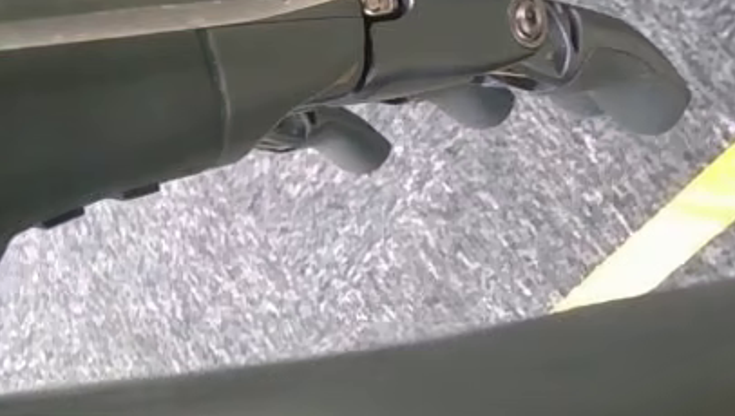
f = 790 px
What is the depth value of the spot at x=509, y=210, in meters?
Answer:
0.678
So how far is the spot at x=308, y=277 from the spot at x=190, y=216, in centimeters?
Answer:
19.5
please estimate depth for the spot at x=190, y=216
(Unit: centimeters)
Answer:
96.2
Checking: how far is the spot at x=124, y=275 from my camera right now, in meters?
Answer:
1.063
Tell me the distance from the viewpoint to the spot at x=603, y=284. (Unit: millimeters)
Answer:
620
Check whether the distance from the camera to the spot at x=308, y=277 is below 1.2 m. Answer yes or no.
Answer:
yes
